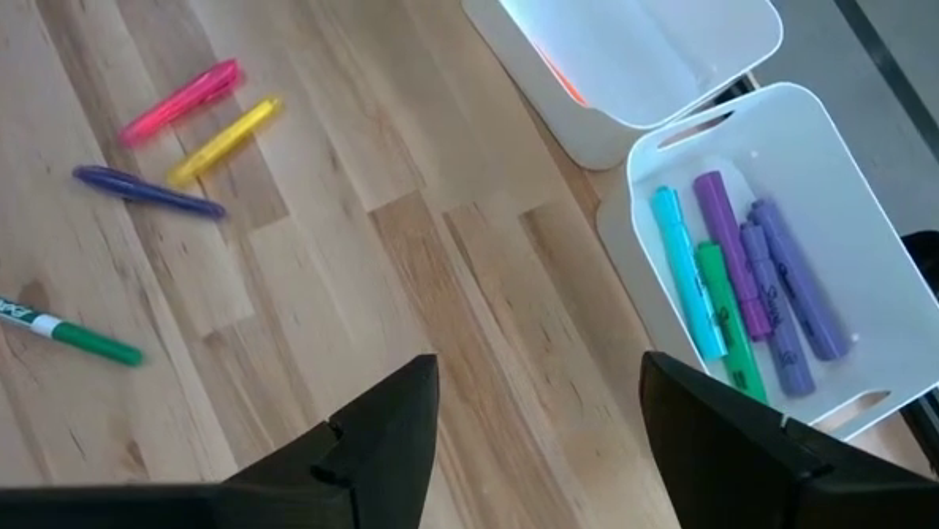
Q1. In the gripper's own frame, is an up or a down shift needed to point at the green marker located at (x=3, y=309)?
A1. Down.

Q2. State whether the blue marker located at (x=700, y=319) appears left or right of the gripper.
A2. Right.

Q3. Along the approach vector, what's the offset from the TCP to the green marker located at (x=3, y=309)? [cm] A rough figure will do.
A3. 17 centimeters.

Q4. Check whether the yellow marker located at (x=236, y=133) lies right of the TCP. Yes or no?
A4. No.

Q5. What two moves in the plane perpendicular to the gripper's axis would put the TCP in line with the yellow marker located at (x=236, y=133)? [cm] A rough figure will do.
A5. 18 centimeters to the left and 3 centimeters up.

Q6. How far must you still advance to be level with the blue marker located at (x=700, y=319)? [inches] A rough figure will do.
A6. 8 inches.

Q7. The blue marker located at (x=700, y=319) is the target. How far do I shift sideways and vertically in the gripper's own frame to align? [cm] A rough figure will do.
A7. 12 centimeters to the right and 8 centimeters down.

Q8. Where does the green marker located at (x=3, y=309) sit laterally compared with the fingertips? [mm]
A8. 289 millimeters to the left.

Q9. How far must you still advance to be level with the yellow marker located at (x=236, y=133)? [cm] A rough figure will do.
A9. 24 centimeters.

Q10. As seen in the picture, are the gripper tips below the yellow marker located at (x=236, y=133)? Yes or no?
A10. Yes.

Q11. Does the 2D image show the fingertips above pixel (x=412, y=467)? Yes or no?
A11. Yes.

